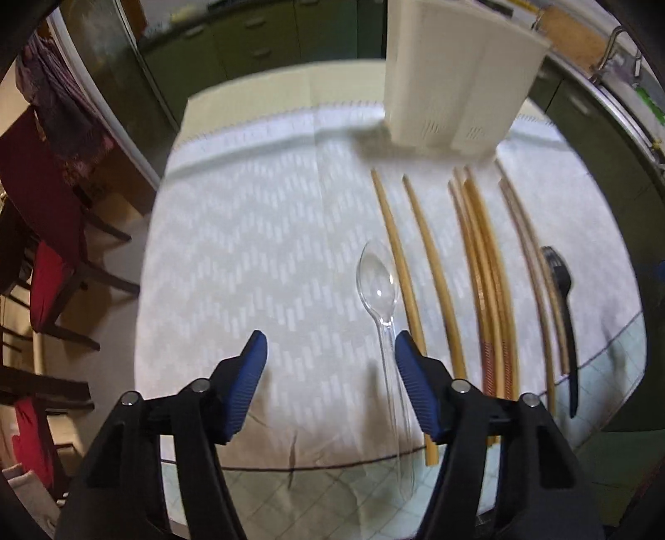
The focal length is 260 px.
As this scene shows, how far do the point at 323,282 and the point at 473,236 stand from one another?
0.130m

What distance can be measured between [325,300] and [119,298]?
1.348m

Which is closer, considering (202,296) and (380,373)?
(380,373)

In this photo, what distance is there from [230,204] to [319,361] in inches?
6.18

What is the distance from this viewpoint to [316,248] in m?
0.193

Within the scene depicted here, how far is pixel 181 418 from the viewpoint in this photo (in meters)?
0.057

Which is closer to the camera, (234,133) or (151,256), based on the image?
(151,256)

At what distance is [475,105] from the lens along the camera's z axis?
0.171 metres

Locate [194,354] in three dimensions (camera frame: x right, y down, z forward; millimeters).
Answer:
(-102, 61, 168)

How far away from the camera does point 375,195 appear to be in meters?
0.208

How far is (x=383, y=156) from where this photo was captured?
225 mm

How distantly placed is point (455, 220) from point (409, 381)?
15.2 cm

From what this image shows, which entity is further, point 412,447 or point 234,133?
point 234,133

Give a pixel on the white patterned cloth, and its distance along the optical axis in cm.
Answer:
[258,233], 20.1 cm

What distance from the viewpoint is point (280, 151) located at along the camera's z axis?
0.236 m

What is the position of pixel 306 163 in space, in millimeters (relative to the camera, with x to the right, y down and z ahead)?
(-23, -105, 227)

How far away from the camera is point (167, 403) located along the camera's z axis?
6.7cm

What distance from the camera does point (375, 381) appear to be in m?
0.156
